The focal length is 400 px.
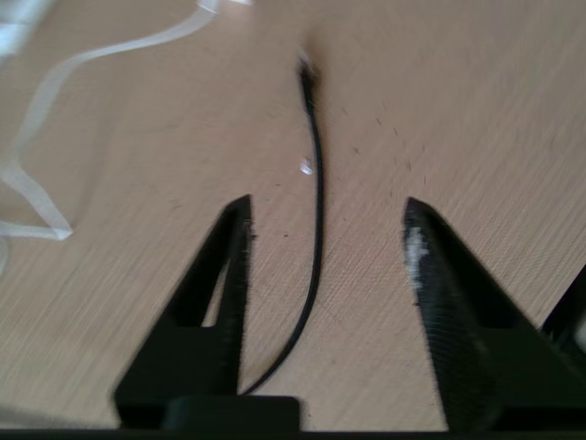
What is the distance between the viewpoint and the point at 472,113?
0.268m

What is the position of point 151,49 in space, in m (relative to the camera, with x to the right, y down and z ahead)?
(-0.107, -0.128, 0.297)

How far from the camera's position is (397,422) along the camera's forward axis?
0.870ft

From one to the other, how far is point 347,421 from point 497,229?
166 millimetres

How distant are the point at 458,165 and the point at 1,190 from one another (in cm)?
34.2

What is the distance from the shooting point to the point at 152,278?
0.288m

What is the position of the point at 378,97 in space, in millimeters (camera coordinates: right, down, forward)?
(59, -86, 277)

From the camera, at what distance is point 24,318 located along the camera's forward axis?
0.298m

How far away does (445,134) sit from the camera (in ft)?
0.886

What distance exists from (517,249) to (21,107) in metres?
0.379

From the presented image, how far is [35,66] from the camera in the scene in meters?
0.306

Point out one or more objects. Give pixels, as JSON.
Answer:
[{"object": "ethernet cable", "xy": [318, 201]}]

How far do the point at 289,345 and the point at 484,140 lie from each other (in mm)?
194

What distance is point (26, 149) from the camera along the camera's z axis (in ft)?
0.998

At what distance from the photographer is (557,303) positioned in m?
0.256
